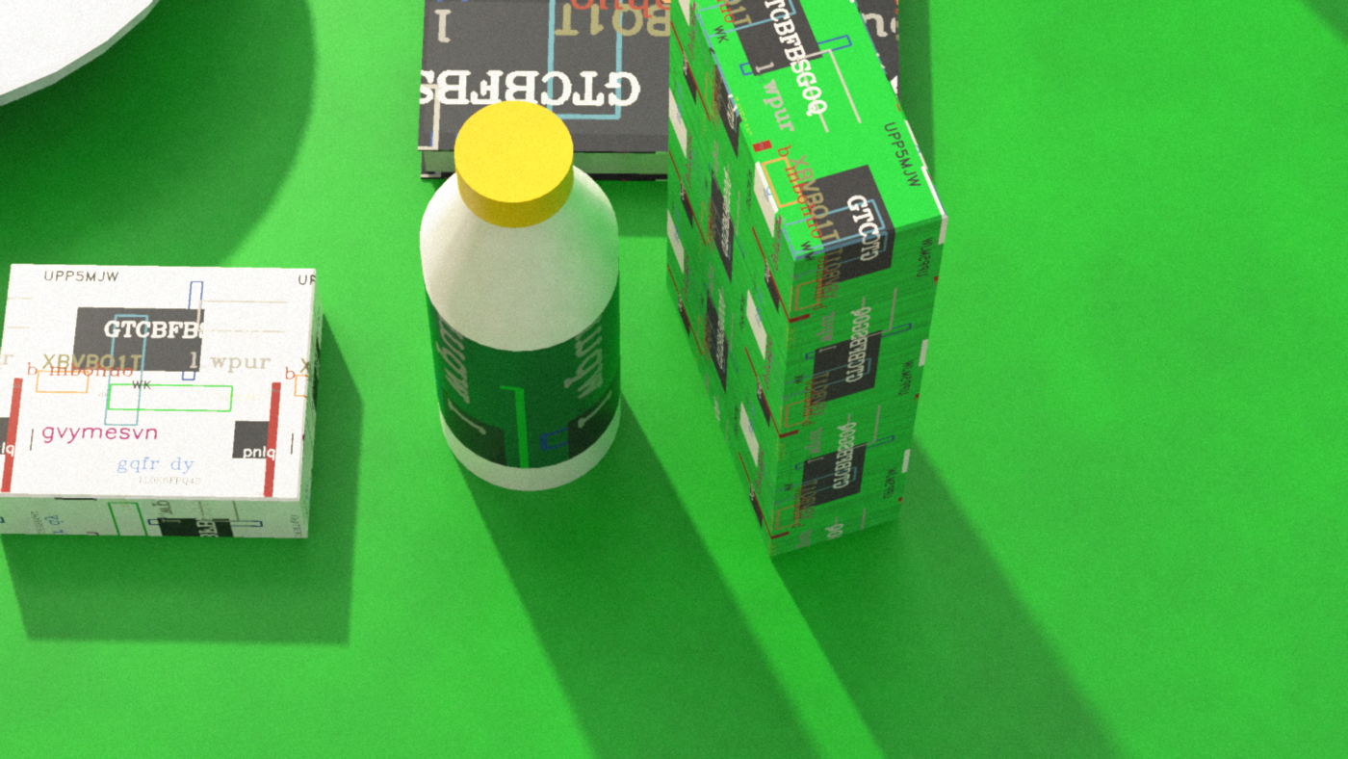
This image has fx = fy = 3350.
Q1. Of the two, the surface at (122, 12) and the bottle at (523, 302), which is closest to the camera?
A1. The bottle at (523, 302) is the nearer one.

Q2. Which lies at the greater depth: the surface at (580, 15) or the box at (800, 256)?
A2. Farther: the surface at (580, 15)

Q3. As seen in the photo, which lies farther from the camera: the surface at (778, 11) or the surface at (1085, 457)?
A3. The surface at (1085, 457).

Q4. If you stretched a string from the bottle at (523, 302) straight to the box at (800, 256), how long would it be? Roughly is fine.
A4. About 10 cm apart.

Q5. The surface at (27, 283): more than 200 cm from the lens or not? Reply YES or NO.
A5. NO

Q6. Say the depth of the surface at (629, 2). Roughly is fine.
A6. 102 cm from the camera.

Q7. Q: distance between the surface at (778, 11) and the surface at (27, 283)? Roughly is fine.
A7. Close to 26 cm.

